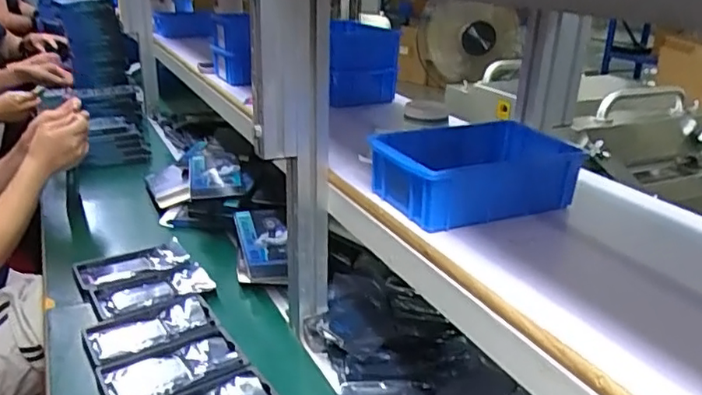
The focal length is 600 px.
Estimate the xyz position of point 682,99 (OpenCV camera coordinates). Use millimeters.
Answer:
(759, -225, 1381)

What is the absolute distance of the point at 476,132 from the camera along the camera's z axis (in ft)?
2.199

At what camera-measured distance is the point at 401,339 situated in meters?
0.743

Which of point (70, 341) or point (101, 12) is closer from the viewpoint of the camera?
point (70, 341)

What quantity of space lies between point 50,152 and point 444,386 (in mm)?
784

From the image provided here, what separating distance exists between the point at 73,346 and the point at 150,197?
1.549ft

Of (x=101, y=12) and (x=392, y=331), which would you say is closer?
(x=392, y=331)

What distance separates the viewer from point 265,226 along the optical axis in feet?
3.182

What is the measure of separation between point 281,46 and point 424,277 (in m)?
0.325

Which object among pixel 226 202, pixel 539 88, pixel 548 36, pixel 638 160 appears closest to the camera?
pixel 548 36

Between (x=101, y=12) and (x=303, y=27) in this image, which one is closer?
(x=303, y=27)

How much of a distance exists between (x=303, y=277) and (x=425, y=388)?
19.3cm

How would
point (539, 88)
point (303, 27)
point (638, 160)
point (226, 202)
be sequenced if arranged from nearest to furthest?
point (303, 27), point (539, 88), point (226, 202), point (638, 160)

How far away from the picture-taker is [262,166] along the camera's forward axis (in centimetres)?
110.0

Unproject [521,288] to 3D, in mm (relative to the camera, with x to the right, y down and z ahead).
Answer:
(143, 77, 507)

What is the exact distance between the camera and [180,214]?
3.481 ft

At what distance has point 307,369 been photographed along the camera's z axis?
2.416 ft

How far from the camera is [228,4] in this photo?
1252 mm

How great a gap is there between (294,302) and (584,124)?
2.606ft

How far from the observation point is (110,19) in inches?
68.88

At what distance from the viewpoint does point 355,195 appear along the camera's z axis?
2.147 feet

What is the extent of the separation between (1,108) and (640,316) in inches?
61.24

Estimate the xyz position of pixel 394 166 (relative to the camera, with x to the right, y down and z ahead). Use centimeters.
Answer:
(4.1, -2.9, 57.6)
